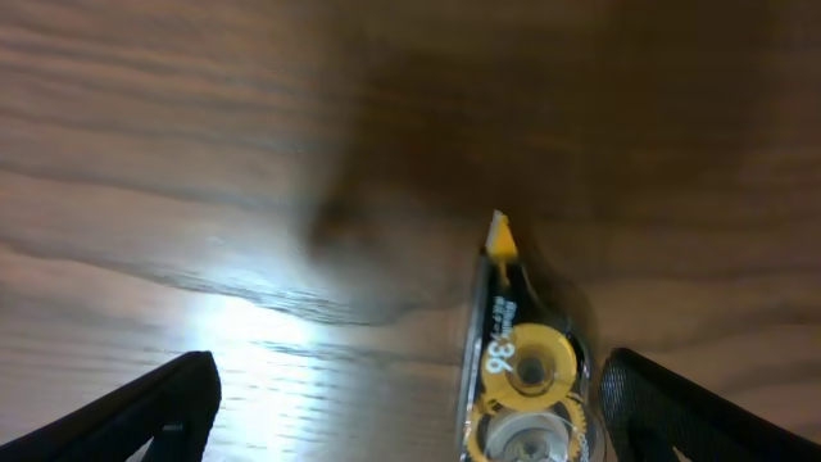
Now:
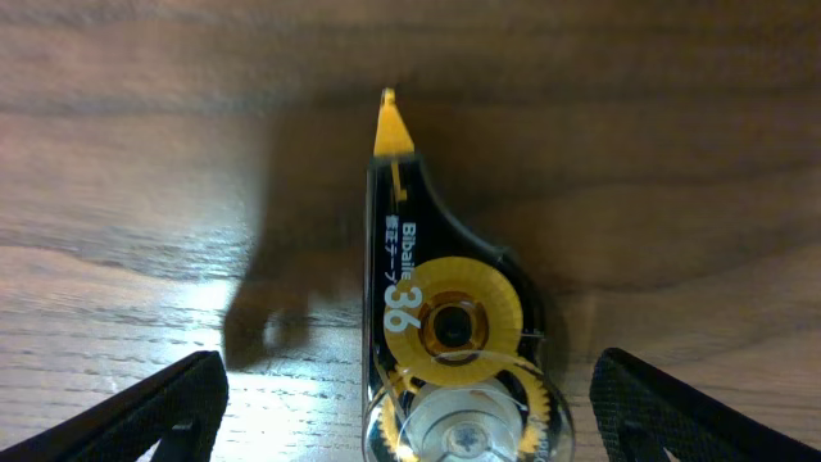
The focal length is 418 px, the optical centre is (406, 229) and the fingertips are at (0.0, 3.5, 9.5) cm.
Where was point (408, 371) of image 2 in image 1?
[493, 399]
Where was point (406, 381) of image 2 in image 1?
[487, 406]
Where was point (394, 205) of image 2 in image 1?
[500, 289]
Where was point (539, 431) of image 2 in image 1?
[579, 442]
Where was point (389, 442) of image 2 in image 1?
[469, 449]
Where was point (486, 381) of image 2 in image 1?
[548, 409]
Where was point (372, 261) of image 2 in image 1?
[481, 323]
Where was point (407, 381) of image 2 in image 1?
[488, 406]
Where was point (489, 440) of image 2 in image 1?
[547, 450]
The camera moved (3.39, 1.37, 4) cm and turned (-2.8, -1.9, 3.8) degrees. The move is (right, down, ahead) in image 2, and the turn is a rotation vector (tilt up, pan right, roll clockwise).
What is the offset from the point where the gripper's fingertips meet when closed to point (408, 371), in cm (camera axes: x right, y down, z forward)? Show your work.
In image 1: (493, 399)
Lens distortion: small
Corrected for the turn = (493, 399) rotated by (2.8, 1.9, -3.8) degrees = (516, 370)
Shift in x = 516 - 408 = 108 px
Pixels from centre = 516 - 406 = 110 px
Depth = (focal length · move right - pixels from centre · move ahead) / shift = (418 · 3.39 - 110 · 4) / 108 = (1417.02 - 440) / 108 = 977.02 / 108 = 9.0 cm
Right of the camera = (x - centre x) · depth / focal length = (408 - 406) · 9.0 / 418 = 0.0 cm
Down from the camera = (y - centre y) · depth / focal length = (371 - 229) · 9.0 / 418 = 3.1 cm
Offset = (right, down, depth) - fingertips = (0.0, 3.1, 9.0) - (0.0, 3.5, 9.5) = (0.0, -0.4, -0.5) cm
Between the fingers? yes
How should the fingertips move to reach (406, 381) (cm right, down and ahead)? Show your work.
In image 1: (487, 406)
Lens distortion: small
Corrected for the turn = (487, 406) rotated by (2.8, 1.9, -3.8) degrees = (511, 377)
Shift in x = 511 - 406 = 105 px
Pixels from centre = 511 - 406 = 105 px
Depth = (focal length · move right - pixels from centre · move ahead) / shift = (418 · 3.39 - 105 · 4) / 105 = (1417.02 - 420) / 105 = 997.02 / 105 = 9.5 cm
Right of the camera = (x - centre x) · depth / focal length = (406 - 406) · 9.5 / 418 = 0.0 cm
Down from the camera = (y - centre y) · depth / focal length = (381 - 229) · 9.5 / 418 = 3.5 cm
Offset = (right, down, depth) - fingertips = (0.0, 3.5, 9.5) - (0.0, 3.5, 9.5) = (0.0, 0.0, 0.0) cm
Between the fingers? yes
